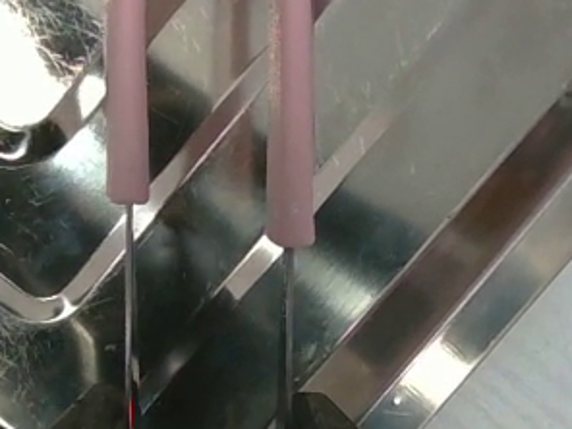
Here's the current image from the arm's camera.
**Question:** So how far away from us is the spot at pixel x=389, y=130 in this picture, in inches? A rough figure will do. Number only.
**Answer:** 6

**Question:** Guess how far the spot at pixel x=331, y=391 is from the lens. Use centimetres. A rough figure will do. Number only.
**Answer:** 16

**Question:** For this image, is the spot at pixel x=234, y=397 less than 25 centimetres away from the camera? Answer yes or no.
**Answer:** yes

